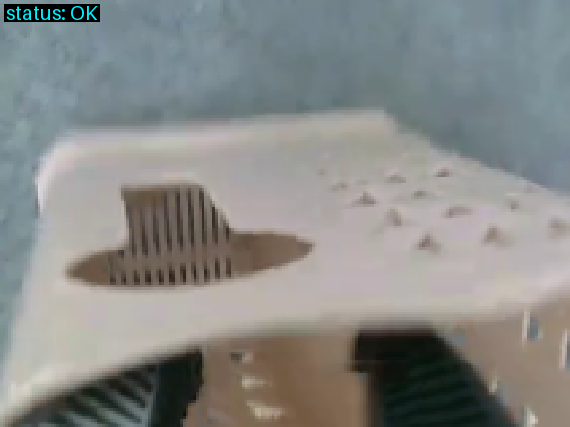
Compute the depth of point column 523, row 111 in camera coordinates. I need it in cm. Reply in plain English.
Around 25.5 centimetres.
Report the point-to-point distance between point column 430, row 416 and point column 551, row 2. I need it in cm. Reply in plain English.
Best guess: 21.9 centimetres.
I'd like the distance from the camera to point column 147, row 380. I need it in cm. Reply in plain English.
It's 10.3 centimetres away.
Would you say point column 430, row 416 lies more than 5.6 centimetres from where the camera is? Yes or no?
yes
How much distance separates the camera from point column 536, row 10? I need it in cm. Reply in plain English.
It's roughly 25.9 centimetres from the lens.
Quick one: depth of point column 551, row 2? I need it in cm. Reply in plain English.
Estimated at 26.1 centimetres.
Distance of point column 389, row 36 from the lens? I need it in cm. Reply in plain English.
Its depth is about 24.5 centimetres.
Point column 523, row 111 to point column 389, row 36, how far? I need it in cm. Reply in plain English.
Around 6.2 centimetres, point to point.
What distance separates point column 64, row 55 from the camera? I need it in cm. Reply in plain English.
Estimated at 24.9 centimetres.
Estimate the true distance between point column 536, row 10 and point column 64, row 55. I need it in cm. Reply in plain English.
approx 19.0 centimetres
